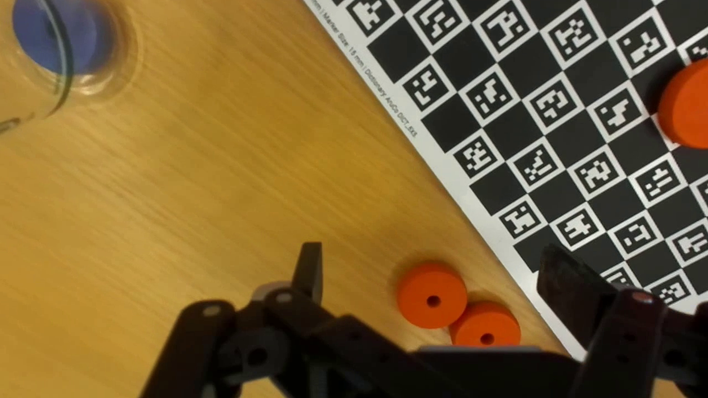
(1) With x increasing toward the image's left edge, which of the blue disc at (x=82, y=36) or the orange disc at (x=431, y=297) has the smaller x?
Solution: the orange disc
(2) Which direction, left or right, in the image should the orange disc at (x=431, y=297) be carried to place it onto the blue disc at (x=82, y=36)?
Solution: left
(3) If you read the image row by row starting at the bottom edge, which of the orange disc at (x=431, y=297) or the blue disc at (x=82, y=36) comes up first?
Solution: the orange disc
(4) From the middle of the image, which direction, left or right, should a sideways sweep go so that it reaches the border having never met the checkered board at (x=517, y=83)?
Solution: left
